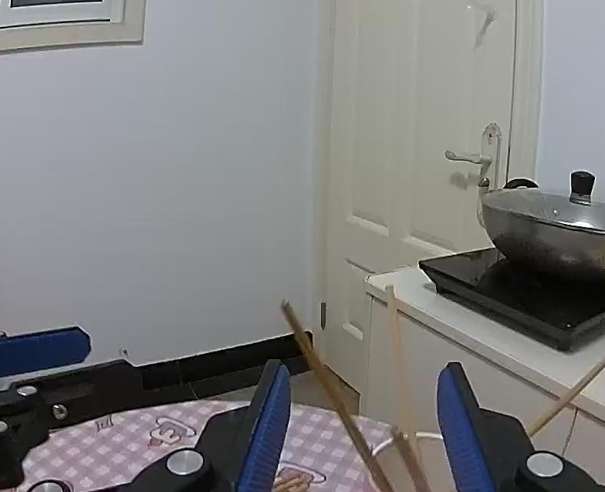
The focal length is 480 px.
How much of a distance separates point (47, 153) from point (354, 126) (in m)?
0.990

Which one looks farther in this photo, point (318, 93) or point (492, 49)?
point (318, 93)

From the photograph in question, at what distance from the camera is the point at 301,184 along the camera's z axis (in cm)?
174.5

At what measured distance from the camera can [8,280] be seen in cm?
136.1

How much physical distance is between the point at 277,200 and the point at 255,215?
99mm

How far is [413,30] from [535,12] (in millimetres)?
408

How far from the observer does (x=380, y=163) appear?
1404 millimetres

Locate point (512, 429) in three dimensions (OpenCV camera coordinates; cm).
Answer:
(4.2, 3.8, 8.6)

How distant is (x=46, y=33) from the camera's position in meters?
1.241

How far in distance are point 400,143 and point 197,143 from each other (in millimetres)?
670

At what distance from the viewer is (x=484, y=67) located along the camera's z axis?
1001 mm

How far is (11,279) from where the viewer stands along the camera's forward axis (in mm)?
1366

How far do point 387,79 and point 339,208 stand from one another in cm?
49.5

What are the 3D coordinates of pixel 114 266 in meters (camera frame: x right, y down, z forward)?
(-0.633, 0.066, 1.526)

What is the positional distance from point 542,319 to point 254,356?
145.6 cm

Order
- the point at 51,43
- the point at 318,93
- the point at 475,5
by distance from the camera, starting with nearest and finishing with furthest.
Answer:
the point at 475,5, the point at 51,43, the point at 318,93

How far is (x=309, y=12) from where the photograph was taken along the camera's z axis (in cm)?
158.2

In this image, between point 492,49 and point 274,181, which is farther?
point 274,181

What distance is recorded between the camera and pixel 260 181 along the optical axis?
167.6 cm

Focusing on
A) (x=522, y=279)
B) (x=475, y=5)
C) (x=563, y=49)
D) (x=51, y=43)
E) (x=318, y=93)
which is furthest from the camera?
(x=318, y=93)

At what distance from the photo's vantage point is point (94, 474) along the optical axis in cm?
38.1

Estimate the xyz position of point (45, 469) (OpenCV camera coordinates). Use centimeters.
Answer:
(-25.6, 21.1, 38.2)

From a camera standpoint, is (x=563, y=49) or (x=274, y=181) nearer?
(x=563, y=49)
